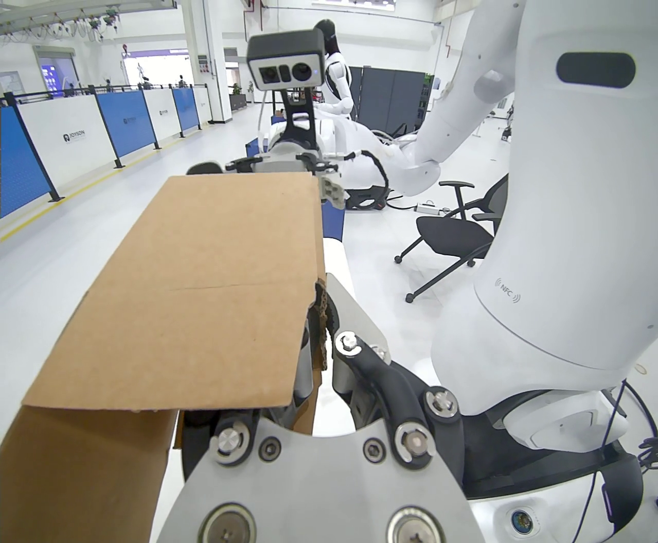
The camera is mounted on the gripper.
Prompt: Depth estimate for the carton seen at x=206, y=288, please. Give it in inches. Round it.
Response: 3 in.

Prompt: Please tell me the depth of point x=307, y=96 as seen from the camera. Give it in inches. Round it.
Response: 10 in.

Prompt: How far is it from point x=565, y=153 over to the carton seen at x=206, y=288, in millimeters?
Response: 313 mm.

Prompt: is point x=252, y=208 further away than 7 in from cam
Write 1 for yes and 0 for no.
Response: 0

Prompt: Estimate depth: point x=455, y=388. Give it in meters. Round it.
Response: 0.39 m.

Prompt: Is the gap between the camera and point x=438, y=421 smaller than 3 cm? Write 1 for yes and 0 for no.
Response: 0

